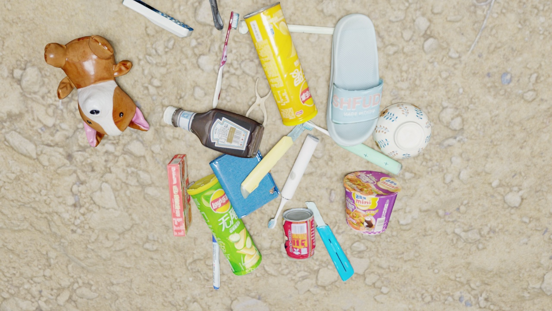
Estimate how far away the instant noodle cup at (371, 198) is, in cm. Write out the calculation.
Edge pixels: (371, 170), (371, 234)
Physical size parallel to the image plane ≈ 12.8 cm
Apparent size = 234 − 170 = 64 px
Focal length ≈ 400 px
Depth = focal length × physical size ÷ apparent size = 400 × 12.8 ÷ 64 = 80.0 cm
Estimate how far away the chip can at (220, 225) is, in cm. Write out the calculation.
Edge pixels: (199, 179), (251, 271)
Physical size parallel to the image plane ≈ 22.1 cm
Apparent size = √((251 − 199)² + (271 − 179)²) = 106 px
Depth = focal length × physical size ÷ apparent size = 400 × 22.1 ÷ 106 = 83.4 cm
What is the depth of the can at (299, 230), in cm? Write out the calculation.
Edge pixels: (297, 208), (300, 259)
Physical size parallel to the image plane ≈ 10.8 cm
Apparent size = √((300 − 297)² + (259 − 208)²) = 51 px
Depth = focal length × physical size ÷ apparent size = 400 × 10.8 ÷ 51 = 84.7 cm
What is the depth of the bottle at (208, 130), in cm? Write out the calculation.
Edge pixels: (163, 114), (260, 143)
Physical size parallel to the image plane ≈ 19.5 cm
Apparent size = √((260 − 163)² + (143 − 114)²) = 101 px
Depth = focal length × physical size ÷ apparent size = 400 × 19.5 ÷ 101 = 77.2 cm
